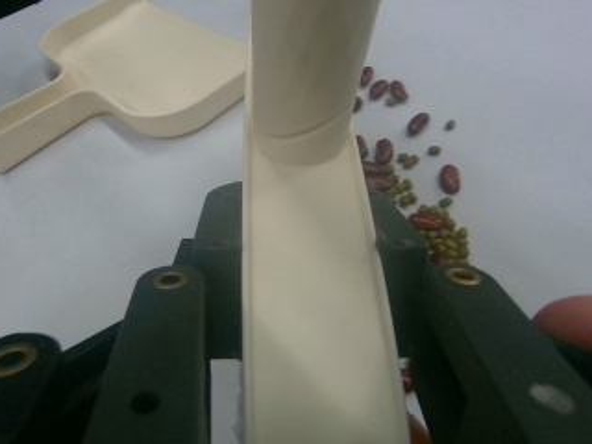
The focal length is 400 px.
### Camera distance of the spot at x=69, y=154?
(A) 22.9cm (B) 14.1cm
(A) 22.9cm

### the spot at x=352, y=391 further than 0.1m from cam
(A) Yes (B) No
(B) No

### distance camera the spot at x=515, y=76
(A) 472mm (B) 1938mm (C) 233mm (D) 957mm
(C) 233mm

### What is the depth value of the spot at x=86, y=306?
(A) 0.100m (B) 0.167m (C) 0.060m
(B) 0.167m

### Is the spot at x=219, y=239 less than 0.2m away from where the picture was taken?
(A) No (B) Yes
(B) Yes

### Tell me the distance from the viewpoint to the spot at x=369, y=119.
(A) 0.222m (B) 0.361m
(A) 0.222m

